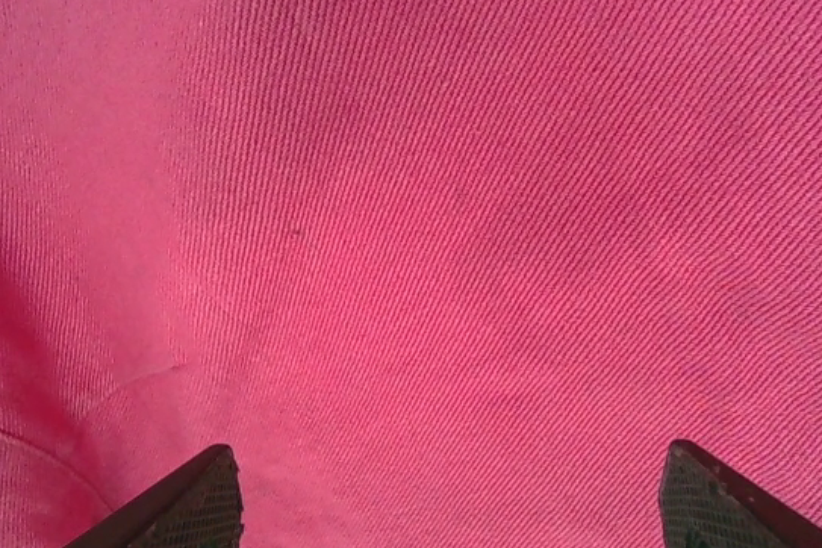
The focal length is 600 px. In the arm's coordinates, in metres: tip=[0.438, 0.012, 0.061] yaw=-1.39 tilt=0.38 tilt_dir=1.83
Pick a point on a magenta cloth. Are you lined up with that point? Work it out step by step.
Magenta cloth: pixel (444, 209)
Spot straight below the gripper: (535, 305)
Gap right in the image ≈ -0.022 m
Gap up in the image ≈ 0.022 m
Image right, in the arm's axes = (cos(yaw), sin(yaw)) = (cos(-1.39), sin(-1.39)) = (0.180, -0.984)
Image up, in the arm's axes = (-sin(yaw), cos(yaw)) = (0.984, 0.180)
Move = gap right × image right + gap up × image up = -0.022 × (0.180, -0.984) + 0.022 × (0.984, 0.180) = (0.018, 0.026) m
New position = tip + move = (0.438, 0.012) + (0.018, 0.026) = (0.456, 0.038) m
Distance to move = √(0.018² + 0.026²) = 0.032 m
Lined up (within 0.02 m)? 0.032 ≥ 0.02, so no
